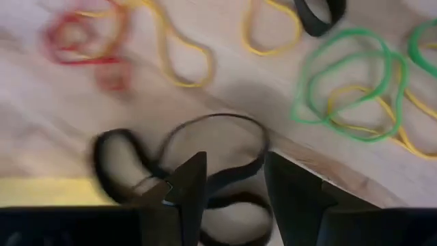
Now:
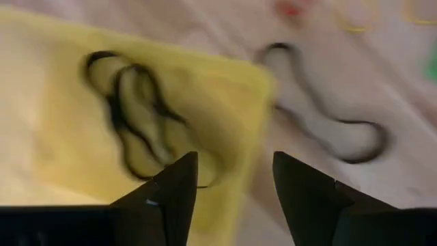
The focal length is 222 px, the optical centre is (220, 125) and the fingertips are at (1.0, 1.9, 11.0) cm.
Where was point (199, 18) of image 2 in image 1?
[30, 119]
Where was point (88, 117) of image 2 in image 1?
out of view
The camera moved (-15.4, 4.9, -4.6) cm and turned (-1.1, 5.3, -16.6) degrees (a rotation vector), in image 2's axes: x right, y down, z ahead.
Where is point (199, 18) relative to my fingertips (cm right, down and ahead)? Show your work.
In image 1: (30, 119)
Lens distortion: small
With the camera's turn undone = (30, 119) rotated by (1.1, -5.3, 16.6) degrees = (2, 52)
Parallax in x = 2 − 199 = -197 px
Pixels from centre = 2 − 220 = -218 px
Depth = (focal length × move right − pixels from centre × move ahead) / parallax = (222 × (-15.4) − (-218) × (-4.6)) / (-197) = (-3418.8 − 1002.8) / (-197) = -4421.6 / (-197) = 22.4 cm
Right of the camera = (x − centre x) × depth / focal length = (199 − 220) × 22.4 / 222 = -2.1 cm
Down from the camera = (y − centre y) × depth / focal length = (18 − 125) × 22.4 / 222 = -10.8 cm
Offset = (right, down, depth) − fingertips = (-2.1, -10.8, 22.4) − (1.0, 1.9, 11.0) = (-3.1, -12.7, 11.4) cm
Would the fingertips close on that exact spot? no
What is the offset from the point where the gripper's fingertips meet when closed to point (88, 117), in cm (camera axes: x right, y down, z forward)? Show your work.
In image 1: out of view, so can't triangulate
Estimated depth ≈ 24.3 cm
Right of the camera ≈ -14.6 cm
Down from the camera ≈ -0.9 cm
Offset = (right, down, depth) − fingertips = (-14.6, -0.9, 24.3) − (1.0, 1.9, 11.0) = (-15.6, -2.8, 13.3) cm
Would the fingertips close on that exact spot? no
